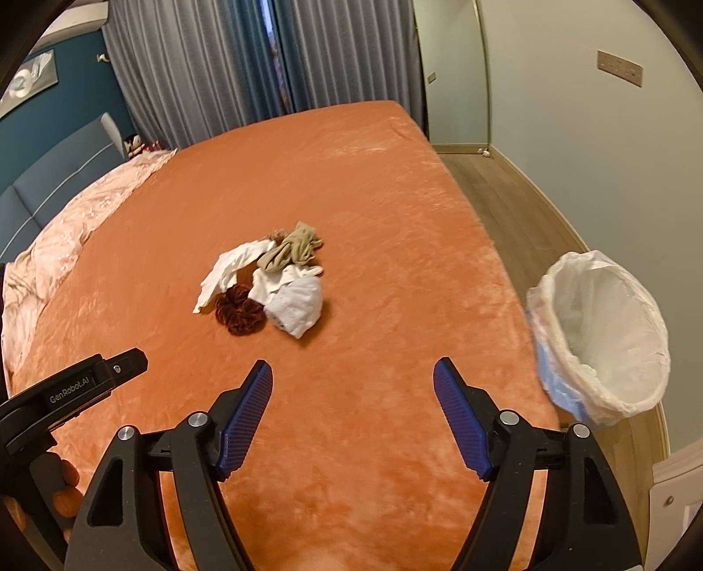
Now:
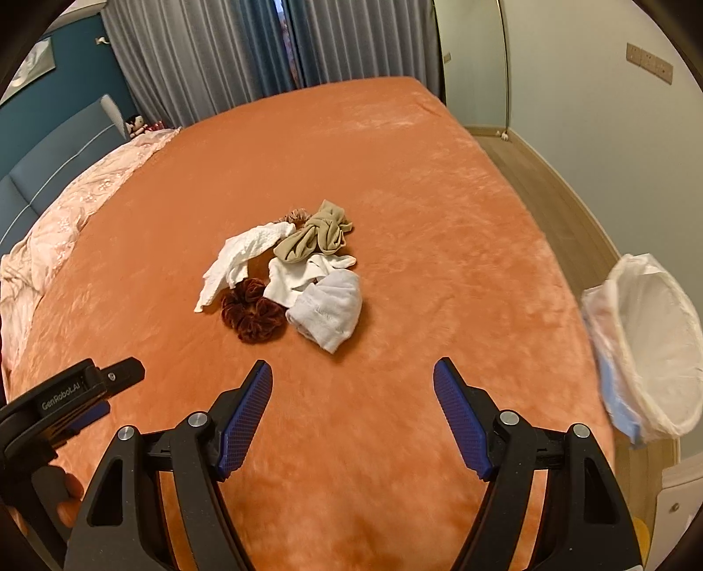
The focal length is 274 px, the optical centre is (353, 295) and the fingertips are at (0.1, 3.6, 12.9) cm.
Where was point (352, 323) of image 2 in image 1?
[314, 315]
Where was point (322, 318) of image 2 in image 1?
[290, 311]
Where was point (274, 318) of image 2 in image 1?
[256, 314]
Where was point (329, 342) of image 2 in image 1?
[295, 329]
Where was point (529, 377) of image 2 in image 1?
[461, 358]
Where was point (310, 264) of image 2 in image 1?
[285, 273]
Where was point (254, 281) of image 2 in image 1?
[242, 286]
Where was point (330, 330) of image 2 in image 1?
[296, 319]
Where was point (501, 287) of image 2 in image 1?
[441, 287]
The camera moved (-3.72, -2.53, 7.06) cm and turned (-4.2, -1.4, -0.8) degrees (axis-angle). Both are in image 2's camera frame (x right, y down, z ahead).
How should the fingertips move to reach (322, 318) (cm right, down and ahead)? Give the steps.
Match in image 1: (290, 311)
Lens distortion: small
With the camera's turn undone = (290, 311) rotated by (4.2, 1.4, 0.8) degrees = (297, 290)
Shift in y = 290 - 318 = -28 px
Pixels from centre = 290 - 295 = -5 px
Depth = (focal length · move down - pixels from centre · move ahead) / shift = (274 · (-2.53) - (-5) · 7.06) / (-28) = (-693.22 - (-35.3)) / (-28) = -657.92 / (-28) = 23.5 cm
Right of the camera = (x - centre x) · depth / focal length = (322 - 353) · 23.5 / 274 = -2.7 cm
Down from the camera = (y - centre y) · depth / focal length = (318 - 295) · 23.5 / 274 = 2.0 cm
Offset = (right, down, depth) - fingertips = (-2.7, 2.0, 23.5) - (0.1, 3.6, 12.9) = (-2.8, -1.6, 10.6) cm
Between the fingers? no
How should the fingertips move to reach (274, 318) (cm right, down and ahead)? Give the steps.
Match in image 1: (256, 314)
Lens distortion: small
With the camera's turn undone = (256, 314) rotated by (4.2, 1.4, 0.8) degrees = (264, 293)
Shift in y = 293 - 318 = -25 px
Pixels from centre = 293 - 295 = -2 px
Depth = (focal length · move down - pixels from centre · move ahead) / shift = (274 · (-2.53) - (-2) · 7.06) / (-25) = (-693.22 - (-14.12)) / (-25) = -679.1 / (-25) = 27.2 cm
Right of the camera ≈ -8.1 cm
Down from the camera ≈ 2.4 cm
Offset = (right, down, depth) - fingertips = (-8.1, 2.4, 27.2) - (0.1, 3.6, 12.9) = (-8.2, -1.2, 14.3) cm
Between the fingers? no
